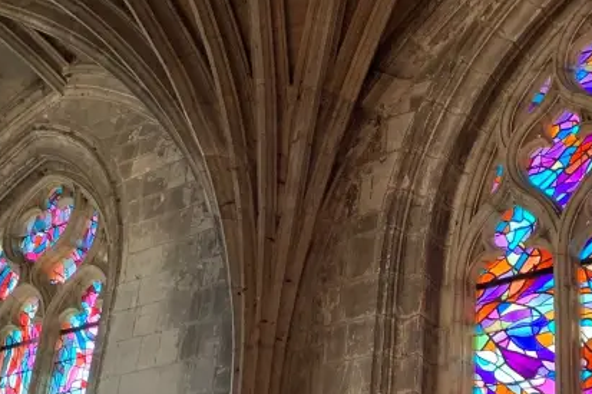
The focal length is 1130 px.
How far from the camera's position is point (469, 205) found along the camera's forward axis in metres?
7.36

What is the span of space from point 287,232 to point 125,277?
5.98 feet

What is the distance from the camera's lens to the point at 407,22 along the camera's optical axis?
8.09 metres

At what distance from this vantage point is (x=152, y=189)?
916 centimetres

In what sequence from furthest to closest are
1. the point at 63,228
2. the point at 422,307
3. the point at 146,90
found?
the point at 63,228 → the point at 146,90 → the point at 422,307

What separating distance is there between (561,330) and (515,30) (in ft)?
7.38

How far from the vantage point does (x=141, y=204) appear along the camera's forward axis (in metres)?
9.16

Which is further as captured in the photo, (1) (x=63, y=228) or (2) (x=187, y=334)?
(1) (x=63, y=228)

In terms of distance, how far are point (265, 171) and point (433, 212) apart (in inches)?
46.4

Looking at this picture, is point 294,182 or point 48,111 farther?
point 48,111

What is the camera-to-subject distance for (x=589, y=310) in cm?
640

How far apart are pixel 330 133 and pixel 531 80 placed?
4.63 feet

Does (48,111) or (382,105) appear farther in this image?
(48,111)

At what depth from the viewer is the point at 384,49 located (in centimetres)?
811

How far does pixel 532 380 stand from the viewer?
6.44 metres

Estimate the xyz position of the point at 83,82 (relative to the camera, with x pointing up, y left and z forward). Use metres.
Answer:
(1.00, 1.85, 10.22)

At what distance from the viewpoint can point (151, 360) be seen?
8.09 metres

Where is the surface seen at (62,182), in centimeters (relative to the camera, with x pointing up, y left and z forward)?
(12, 207, 1032)

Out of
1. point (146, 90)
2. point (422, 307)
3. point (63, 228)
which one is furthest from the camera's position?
point (63, 228)

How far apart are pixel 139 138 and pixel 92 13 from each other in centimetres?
131

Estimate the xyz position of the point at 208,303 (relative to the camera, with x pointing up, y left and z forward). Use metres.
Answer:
(-0.75, 0.61, 8.01)

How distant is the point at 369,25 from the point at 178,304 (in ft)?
7.90

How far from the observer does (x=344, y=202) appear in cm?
775
